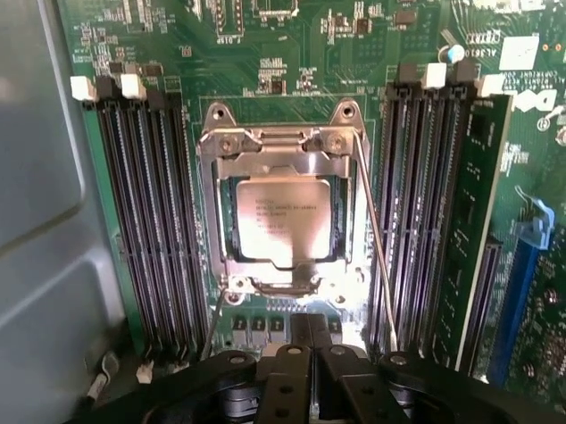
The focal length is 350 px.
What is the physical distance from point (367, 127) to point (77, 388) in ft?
0.591

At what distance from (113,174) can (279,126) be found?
0.266 feet

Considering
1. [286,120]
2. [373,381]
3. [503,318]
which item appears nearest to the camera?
[373,381]

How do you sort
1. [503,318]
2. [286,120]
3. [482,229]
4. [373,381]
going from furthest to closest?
[503,318], [286,120], [482,229], [373,381]

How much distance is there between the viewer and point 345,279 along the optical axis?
17.8 cm

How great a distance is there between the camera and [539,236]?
0.152 m

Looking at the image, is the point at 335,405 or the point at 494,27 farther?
the point at 494,27

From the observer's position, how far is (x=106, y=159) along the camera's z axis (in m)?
0.162

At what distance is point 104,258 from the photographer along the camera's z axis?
182 millimetres

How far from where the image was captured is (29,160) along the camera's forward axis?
133 millimetres

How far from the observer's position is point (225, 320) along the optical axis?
7.66 inches

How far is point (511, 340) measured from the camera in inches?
6.96

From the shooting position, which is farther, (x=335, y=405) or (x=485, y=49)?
(x=485, y=49)

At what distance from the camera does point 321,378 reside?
0.104 m

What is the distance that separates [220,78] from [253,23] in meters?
0.026

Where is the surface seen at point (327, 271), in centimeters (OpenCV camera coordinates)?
(2.2, 2.9, 17.2)

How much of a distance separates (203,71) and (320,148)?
5.9 cm

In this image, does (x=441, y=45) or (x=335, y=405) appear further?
(x=441, y=45)

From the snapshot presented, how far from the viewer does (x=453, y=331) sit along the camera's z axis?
160mm

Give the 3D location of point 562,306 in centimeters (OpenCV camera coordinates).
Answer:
(11.6, 3.9, 14.4)

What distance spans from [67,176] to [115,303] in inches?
3.04

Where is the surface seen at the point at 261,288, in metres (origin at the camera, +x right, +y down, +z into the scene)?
(-0.011, 0.040, 0.181)

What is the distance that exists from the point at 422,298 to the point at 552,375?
60 millimetres
